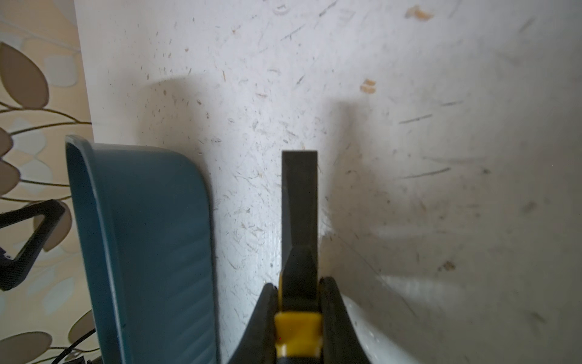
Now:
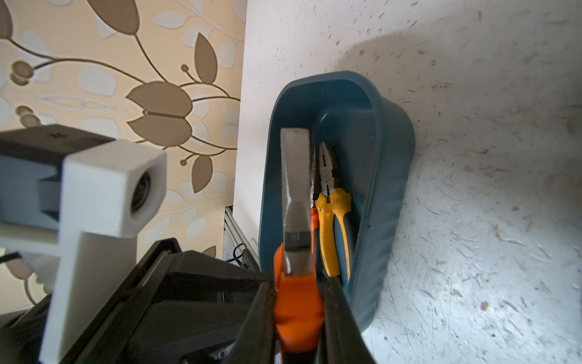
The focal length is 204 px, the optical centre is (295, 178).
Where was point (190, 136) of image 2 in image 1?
[19, 182]
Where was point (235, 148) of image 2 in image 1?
hidden
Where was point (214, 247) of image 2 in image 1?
hidden
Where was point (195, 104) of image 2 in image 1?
[16, 137]
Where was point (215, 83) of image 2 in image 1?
[48, 107]
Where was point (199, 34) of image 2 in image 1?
[4, 44]
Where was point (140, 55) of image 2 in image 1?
out of view
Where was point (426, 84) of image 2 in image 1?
[207, 137]
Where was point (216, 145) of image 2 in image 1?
hidden
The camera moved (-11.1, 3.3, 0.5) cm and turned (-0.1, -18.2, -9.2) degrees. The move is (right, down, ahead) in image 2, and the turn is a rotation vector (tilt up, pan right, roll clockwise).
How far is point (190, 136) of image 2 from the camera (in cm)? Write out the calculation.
Match in image 1: (19, 182)
Lens distortion: small
Corrected for the turn = (19, 182) rotated by (0.1, 18.2, 9.2) degrees = (152, 153)
Disparity in x = 152 - 190 = -38 px
Pixels from centre = 152 - 295 = -143 px
Depth = (focal length · move right - pixels from centre · move ahead) / disparity = (204 · (-11.1) - (-143) · 0.5) / (-38) = (-2264.4 - (-71.5)) / (-38) = -2192.9 / (-38) = 57.7 cm
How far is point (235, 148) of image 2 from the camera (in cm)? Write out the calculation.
Match in image 1: hidden, so can't triangulate
Depth by eye ≈ 66.0 cm
